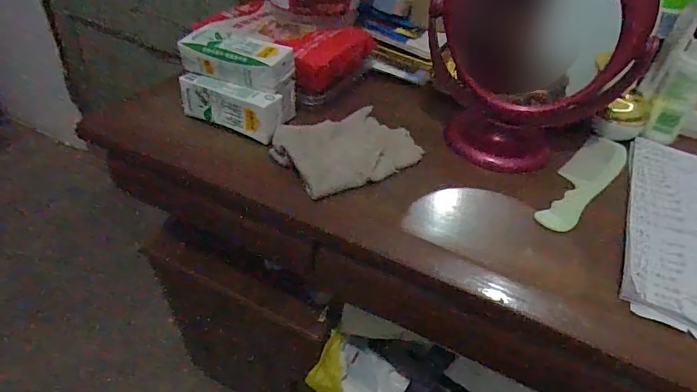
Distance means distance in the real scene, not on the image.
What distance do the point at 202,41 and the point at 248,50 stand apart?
0.170 ft

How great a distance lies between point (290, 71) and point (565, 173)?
1.083 ft

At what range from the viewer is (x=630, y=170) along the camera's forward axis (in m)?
0.511

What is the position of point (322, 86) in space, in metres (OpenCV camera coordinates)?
(-0.034, -0.142, 0.582)

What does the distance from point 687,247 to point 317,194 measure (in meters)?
0.352

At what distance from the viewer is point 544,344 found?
57.5 centimetres

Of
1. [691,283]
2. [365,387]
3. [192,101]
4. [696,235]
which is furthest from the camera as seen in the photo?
[365,387]

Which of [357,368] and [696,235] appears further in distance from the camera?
[357,368]

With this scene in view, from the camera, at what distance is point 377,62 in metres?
0.632

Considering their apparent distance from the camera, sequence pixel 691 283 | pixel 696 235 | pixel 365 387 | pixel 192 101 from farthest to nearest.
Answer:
pixel 365 387 > pixel 192 101 > pixel 696 235 > pixel 691 283

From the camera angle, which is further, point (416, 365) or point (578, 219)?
point (416, 365)

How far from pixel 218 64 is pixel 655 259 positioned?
0.472m

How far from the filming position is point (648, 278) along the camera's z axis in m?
0.382

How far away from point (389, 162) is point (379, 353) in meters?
0.290

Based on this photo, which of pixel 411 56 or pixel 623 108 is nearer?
pixel 623 108

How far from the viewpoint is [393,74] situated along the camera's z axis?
2.111ft

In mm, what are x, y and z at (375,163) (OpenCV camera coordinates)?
(28, -34, 472)

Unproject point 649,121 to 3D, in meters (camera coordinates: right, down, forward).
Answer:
(0.373, -0.093, 0.552)

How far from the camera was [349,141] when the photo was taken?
48.2cm

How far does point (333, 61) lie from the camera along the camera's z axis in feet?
1.931

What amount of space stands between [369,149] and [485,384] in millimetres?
360

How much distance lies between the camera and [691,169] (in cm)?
52.4

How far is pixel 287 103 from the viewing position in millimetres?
532
